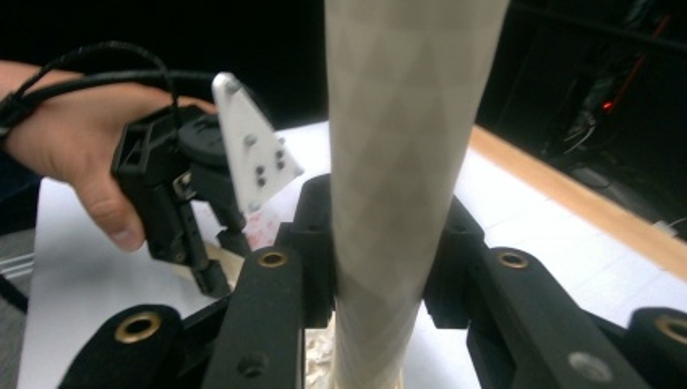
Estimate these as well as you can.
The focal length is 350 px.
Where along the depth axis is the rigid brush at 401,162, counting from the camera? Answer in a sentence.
The distance between the lens and the rigid brush at 401,162 is 57 millimeters.
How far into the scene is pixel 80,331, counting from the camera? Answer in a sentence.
Measured from the camera, pixel 80,331 is 242 millimeters away.
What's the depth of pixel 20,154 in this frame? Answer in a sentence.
From the look of it, pixel 20,154 is 199 millimeters from the camera.
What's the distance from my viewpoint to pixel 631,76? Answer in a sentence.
From the look of it, pixel 631,76 is 1578 millimeters from the camera.
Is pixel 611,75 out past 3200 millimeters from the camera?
No
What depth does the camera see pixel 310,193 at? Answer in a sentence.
The camera is separated from pixel 310,193 by 95 millimeters.
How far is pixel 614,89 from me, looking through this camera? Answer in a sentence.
The distance between the lens and pixel 614,89 is 1622 millimeters.
